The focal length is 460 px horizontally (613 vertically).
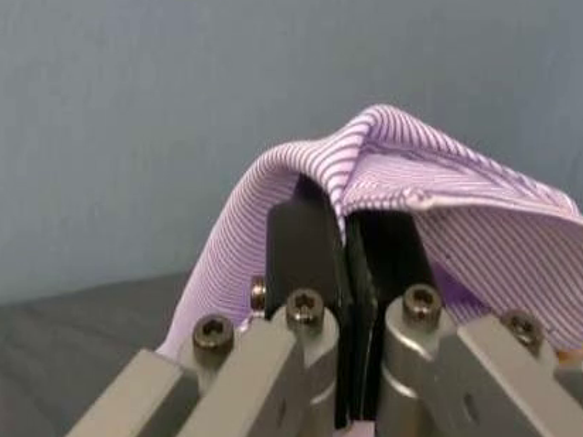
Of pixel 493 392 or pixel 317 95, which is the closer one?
pixel 493 392

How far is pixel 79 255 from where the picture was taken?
54.5cm

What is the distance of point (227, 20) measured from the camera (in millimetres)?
449

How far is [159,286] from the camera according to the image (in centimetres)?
57.2

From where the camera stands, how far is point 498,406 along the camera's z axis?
7.0 cm

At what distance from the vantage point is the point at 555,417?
64mm

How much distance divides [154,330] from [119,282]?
93 mm

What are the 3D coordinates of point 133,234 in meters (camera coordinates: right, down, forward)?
(-0.188, 0.013, 0.550)

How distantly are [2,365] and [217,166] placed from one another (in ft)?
0.90

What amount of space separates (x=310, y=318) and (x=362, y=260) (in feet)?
0.07

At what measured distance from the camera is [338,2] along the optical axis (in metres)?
0.47

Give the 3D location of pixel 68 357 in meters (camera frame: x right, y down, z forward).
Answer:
(-0.236, 0.110, 0.489)

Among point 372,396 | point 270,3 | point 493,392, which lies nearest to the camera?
point 493,392

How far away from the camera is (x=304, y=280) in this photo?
103 mm

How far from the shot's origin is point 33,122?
1.478 ft

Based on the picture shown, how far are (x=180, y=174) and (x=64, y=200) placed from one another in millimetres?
127

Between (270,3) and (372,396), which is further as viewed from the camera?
(270,3)

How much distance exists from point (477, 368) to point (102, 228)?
524 millimetres

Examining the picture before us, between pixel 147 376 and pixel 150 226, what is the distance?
497 mm

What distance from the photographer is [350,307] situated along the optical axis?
0.326ft

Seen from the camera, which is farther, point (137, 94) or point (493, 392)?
point (137, 94)

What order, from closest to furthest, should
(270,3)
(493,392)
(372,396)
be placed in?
1. (493,392)
2. (372,396)
3. (270,3)

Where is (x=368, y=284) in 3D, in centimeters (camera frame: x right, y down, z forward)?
(1.6, 1.1, 10.0)
